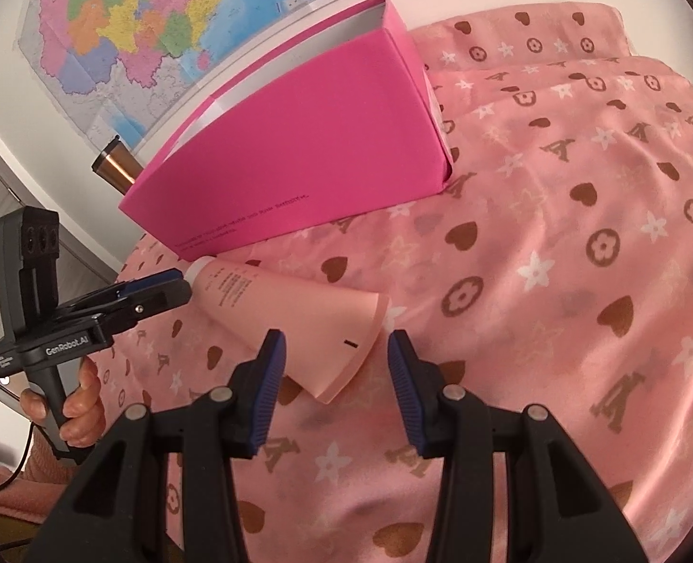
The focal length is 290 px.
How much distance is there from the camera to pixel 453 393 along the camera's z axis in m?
0.078

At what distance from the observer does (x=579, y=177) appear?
0.392 ft

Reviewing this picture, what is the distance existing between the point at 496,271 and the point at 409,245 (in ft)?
0.176

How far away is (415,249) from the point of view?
6.20 inches

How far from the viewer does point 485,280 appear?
4.88 inches

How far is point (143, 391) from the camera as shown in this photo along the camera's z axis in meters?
0.210

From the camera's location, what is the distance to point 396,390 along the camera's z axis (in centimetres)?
10.1

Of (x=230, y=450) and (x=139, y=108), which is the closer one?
(x=230, y=450)

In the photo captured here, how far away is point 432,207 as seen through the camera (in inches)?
6.61

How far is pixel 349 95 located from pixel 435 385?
13.1 centimetres

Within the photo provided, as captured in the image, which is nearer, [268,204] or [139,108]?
[268,204]

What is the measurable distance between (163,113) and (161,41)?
0.165 meters

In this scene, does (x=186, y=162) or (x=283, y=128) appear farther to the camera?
(x=186, y=162)

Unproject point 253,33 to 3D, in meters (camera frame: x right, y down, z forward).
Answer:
(-0.130, -0.350, 0.290)

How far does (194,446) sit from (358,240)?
0.493ft

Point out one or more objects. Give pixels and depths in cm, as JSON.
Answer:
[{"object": "brown tumbler", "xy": [112, 168], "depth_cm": 39.7}]

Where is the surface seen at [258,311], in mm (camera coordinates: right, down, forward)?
(-49, 17, 159)

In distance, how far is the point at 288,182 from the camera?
18.1cm
